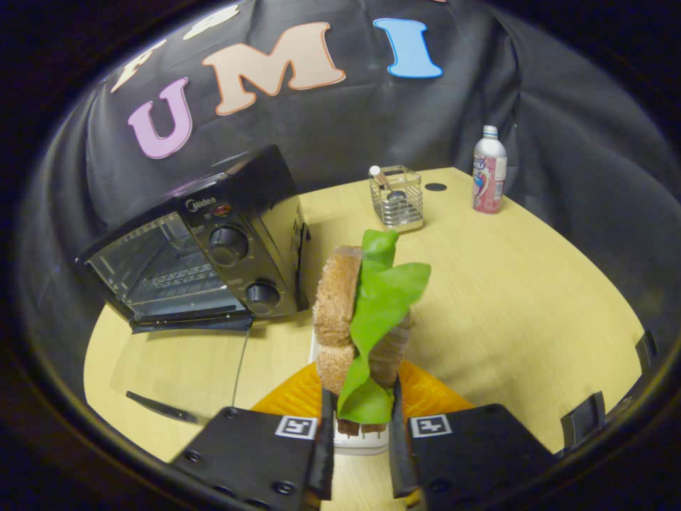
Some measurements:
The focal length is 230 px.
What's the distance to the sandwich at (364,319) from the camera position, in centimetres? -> 8.5 cm
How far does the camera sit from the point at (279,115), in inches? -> 19.9 in
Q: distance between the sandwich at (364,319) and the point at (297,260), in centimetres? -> 22.9 cm
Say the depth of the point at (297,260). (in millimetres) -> 304 mm
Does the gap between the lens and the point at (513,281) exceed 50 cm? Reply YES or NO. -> NO
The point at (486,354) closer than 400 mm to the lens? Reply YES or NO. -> YES
